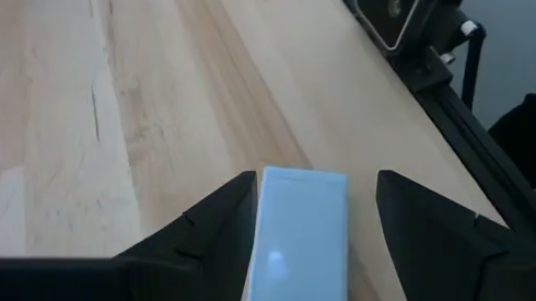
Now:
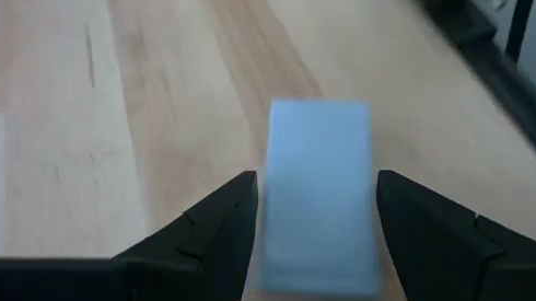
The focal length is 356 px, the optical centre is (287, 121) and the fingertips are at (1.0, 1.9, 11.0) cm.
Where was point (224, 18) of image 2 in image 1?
[214, 73]
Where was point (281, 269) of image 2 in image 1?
out of view
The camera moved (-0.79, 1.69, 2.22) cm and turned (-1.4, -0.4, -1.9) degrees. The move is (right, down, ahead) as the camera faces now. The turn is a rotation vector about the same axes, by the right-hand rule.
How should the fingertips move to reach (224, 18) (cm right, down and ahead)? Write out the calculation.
Same point in image 1: (214, 73)
Lens distortion: small
Without the rotation = (214, 73) rotated by (1.4, 0.4, 1.9) degrees = (218, 62)
Disparity in y = 62 − 18 = 44 px
Pixels from centre = 62 − 121 = -59 px
Depth = (focal length × move down − pixels from centre × move ahead) / disparity = (356 × 1.69 − (-59) × 2.22) / 44 = (601.64 − (-130.98)) / 44 = 732.62 / 44 = 16.7 cm
Right of the camera = (x − centre x) × depth / focal length = (224 − 287) × 16.7 / 356 = -3.0 cm
Down from the camera = (y − centre y) × depth / focal length = (18 − 121) × 16.7 / 356 = -4.8 cm
Offset = (right, down, depth) − fingertips = (-3.0, -4.8, 16.7) − (1.0, 1.9, 11.0) = (-4.0, -6.7, 5.7) cm
Is that point where the fingertips would close? no
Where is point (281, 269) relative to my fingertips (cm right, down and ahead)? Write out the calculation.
Same point in image 1: out of view, so can't triangulate
Depth by eye ≈ 9.9 cm
Right of the camera = (x − centre x) × depth / focal length = (281 − 287) × 9.9 / 356 = -0.2 cm
Down from the camera = (y − centre y) × depth / focal length = (269 − 121) × 9.9 / 356 = 4.1 cm
Offset = (right, down, depth) − fingertips = (-0.2, 4.1, 9.9) − (1.0, 1.9, 11.0) = (-1.2, 2.2, -1.1) cm
Is that point where the fingertips would close? maybe
